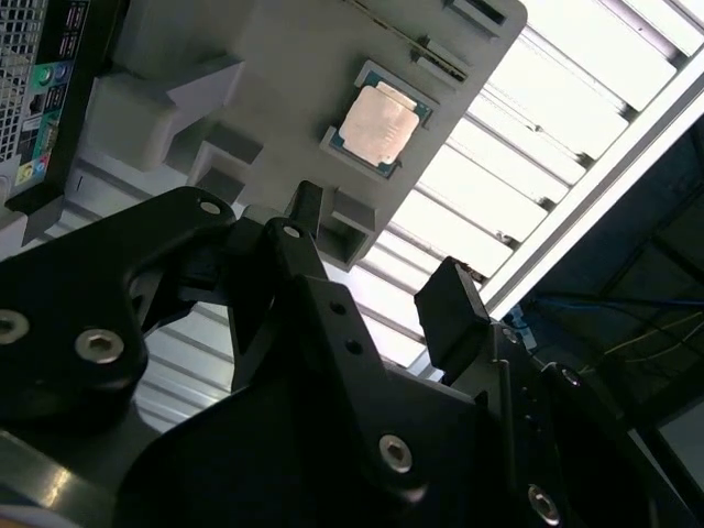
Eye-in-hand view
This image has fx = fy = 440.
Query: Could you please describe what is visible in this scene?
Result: A black robotic gripper with metal screws fills the lower part of the view. Beyond it is a grey fixture with raised holders, one of which holds a square chip-like part with a metallic top, and part of a computer's port panel shows at the upper left. Bright slats with light between them lie behind the fixture, and the area at the right is dark with some cables.
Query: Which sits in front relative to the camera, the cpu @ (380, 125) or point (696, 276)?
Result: cpu @ (380, 125)
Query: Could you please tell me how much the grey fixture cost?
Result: I'm sorry, but the photo doesn't show what the grey fixture cost.
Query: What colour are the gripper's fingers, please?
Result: The gripper's fingers are black.
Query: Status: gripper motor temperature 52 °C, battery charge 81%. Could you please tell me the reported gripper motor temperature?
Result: 52 °C
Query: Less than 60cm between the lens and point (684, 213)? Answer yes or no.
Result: no
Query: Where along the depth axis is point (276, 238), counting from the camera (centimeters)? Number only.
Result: 10.5
